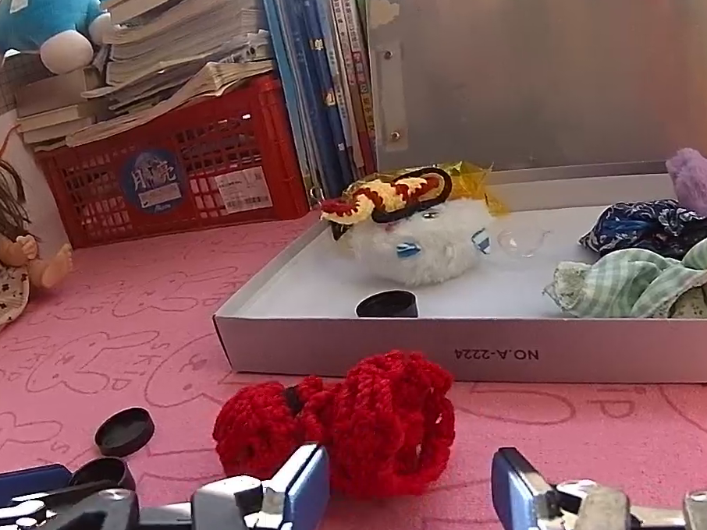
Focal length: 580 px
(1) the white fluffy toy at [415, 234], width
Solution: My estimate is 8.8 centimetres.
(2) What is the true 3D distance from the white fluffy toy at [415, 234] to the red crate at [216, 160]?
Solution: It's about 31.6 centimetres.
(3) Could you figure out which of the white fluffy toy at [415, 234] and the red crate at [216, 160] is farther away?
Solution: The red crate, by depth.
